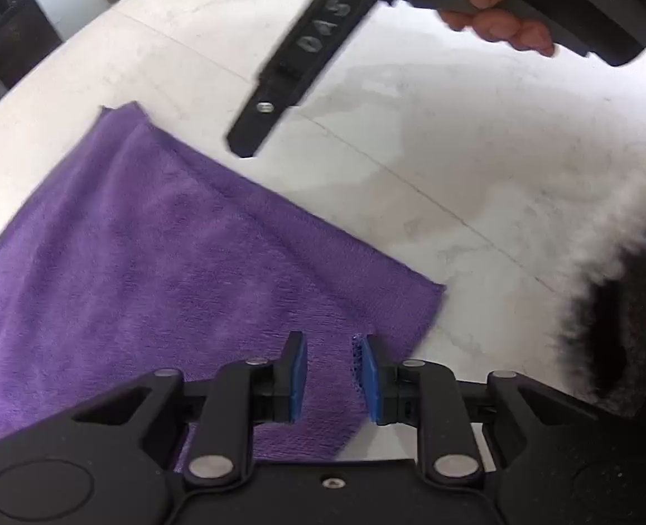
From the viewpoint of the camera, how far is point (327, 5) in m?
0.15

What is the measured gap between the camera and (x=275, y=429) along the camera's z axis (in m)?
0.19

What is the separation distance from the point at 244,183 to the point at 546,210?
187mm

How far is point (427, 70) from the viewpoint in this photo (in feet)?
0.92

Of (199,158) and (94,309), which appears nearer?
(94,309)

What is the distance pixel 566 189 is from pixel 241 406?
229 millimetres

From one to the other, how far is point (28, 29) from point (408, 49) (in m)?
1.63

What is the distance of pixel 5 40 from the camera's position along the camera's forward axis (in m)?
1.07

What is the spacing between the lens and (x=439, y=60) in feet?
0.93

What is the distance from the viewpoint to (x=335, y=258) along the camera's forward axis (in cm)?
22.7

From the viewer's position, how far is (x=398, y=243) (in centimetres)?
22.5

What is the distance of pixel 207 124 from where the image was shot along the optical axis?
294 millimetres

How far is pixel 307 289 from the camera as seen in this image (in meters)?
0.22

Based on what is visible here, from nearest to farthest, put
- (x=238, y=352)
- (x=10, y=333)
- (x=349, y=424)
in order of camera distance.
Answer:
(x=349, y=424), (x=238, y=352), (x=10, y=333)

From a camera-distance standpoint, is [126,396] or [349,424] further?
[349,424]

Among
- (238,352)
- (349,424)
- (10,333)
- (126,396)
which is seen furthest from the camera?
(10,333)

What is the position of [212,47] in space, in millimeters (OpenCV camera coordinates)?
(-105, -200, 343)

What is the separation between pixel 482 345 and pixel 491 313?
0.02 metres

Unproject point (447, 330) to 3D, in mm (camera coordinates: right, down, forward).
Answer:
(62, 34, 199)

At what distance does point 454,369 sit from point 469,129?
0.507 feet

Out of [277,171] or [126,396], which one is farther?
[277,171]

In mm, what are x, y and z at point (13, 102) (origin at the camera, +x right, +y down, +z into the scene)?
(-409, -205, 403)

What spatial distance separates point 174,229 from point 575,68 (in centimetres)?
32.7
